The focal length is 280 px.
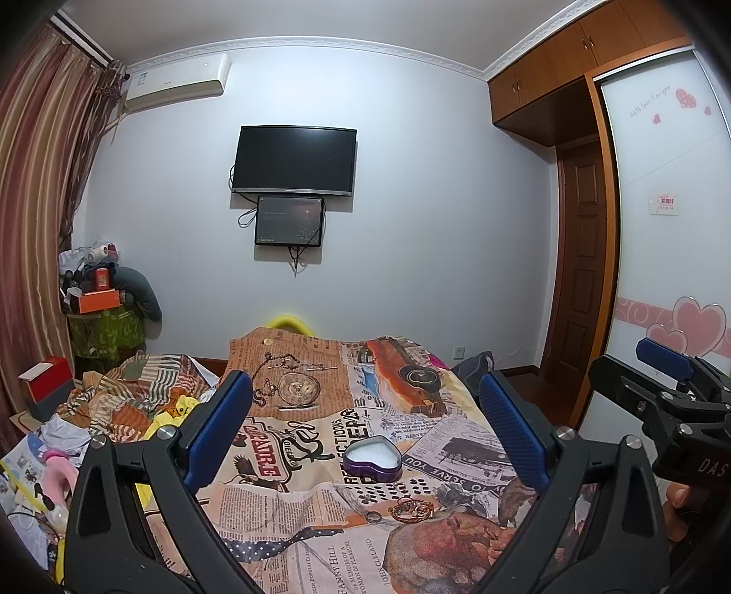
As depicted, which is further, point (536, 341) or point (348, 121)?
point (536, 341)

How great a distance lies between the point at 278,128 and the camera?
1415 mm

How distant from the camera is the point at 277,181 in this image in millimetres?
1471

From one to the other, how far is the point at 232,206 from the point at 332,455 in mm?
1543

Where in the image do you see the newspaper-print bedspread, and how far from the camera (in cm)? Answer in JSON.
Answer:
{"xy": [293, 498], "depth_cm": 33.9}

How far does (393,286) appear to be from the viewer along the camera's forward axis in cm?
177.7

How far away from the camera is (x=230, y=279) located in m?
1.576

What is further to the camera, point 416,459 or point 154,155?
point 154,155

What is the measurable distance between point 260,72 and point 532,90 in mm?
1807

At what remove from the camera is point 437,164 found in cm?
170.2

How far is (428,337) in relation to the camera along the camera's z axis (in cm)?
189.0

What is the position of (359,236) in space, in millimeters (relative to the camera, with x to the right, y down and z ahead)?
(-43, -355, 1687)

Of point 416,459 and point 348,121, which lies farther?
point 348,121

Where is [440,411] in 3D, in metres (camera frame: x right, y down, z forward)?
(0.226, 0.356, 0.787)

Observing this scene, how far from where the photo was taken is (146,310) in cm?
137.1

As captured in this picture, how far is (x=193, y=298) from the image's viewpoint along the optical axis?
1.539m

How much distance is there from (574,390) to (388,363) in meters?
1.693

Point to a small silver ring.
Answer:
[373, 517]

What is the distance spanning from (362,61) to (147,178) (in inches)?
66.66

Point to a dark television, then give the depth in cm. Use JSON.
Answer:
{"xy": [293, 160], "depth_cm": 146.8}

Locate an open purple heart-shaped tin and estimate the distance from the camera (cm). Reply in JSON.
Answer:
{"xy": [373, 463], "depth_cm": 39.6}
